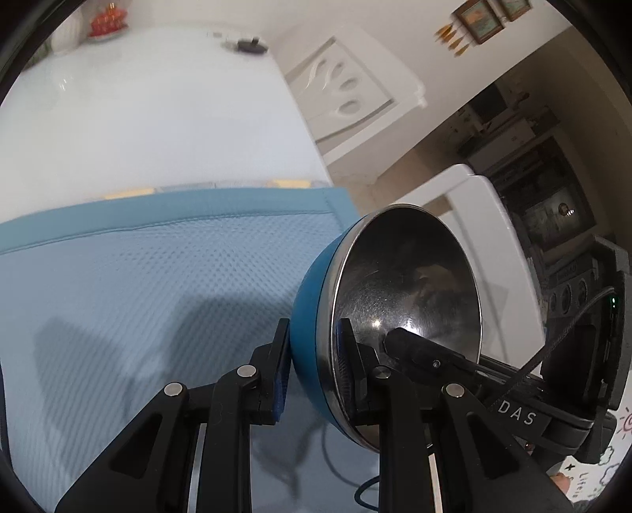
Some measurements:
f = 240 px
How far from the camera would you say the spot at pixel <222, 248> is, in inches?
8.1 in.

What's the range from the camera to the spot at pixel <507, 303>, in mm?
253 mm.

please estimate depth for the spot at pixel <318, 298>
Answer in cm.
8.7 cm.

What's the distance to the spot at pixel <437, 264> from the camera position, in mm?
135 mm.

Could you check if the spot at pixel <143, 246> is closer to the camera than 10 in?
Yes.

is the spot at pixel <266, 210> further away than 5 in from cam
Yes.

